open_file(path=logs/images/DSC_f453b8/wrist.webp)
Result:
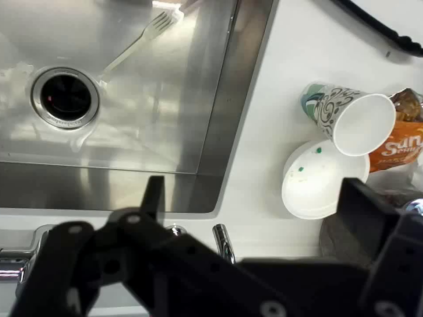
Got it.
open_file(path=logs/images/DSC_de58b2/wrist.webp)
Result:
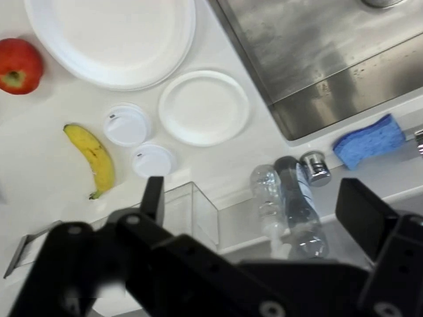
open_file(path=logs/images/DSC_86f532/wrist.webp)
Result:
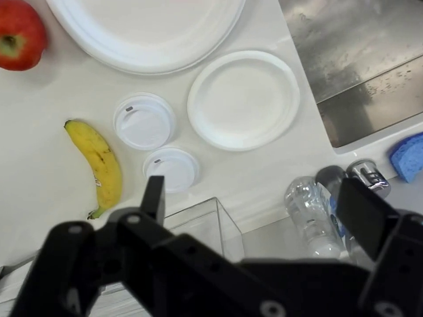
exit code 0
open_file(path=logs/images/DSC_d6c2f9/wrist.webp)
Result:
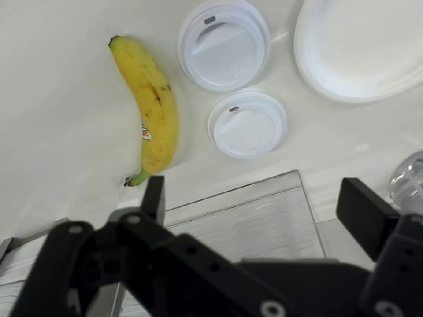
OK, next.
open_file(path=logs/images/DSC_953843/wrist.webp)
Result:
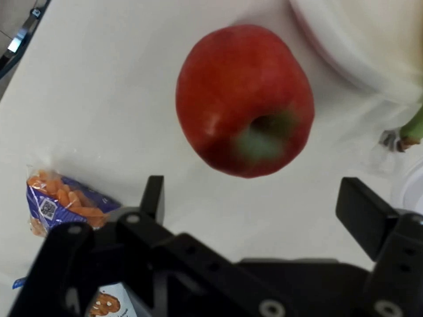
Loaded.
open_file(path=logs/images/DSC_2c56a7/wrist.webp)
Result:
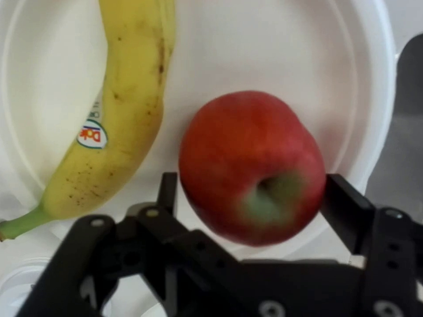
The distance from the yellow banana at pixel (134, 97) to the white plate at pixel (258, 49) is 70 millimeters.
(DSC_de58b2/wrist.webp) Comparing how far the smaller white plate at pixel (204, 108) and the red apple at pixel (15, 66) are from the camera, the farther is the smaller white plate.
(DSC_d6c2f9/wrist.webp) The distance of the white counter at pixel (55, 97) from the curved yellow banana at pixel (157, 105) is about 120 millimeters.
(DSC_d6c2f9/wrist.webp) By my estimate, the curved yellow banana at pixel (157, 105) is 327 millimeters from the camera.
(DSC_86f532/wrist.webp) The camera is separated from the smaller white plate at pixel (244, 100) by 446 millimeters.
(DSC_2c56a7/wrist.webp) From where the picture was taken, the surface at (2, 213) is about 216 millimeters away.
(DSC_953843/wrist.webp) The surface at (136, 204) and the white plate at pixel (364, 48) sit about 201 millimeters from each other.
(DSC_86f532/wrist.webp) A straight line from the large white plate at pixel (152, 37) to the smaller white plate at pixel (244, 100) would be 146 millimeters long.
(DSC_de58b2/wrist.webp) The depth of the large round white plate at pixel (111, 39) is 456 millimeters.
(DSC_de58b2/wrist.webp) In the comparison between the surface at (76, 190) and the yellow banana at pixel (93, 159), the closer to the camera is the yellow banana at pixel (93, 159).
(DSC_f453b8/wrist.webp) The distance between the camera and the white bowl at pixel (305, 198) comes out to 618 millimeters.
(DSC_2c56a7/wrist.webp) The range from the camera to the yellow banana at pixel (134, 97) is 155 millimeters.
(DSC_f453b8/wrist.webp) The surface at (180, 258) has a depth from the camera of 87 millimeters.
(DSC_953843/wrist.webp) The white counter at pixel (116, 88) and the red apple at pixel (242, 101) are 107 millimeters apart.
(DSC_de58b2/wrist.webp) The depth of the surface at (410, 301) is 74 millimeters.
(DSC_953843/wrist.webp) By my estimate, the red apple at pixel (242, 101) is 131 millimeters from the camera.
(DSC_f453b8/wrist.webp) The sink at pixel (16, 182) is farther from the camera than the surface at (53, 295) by 481 millimeters.
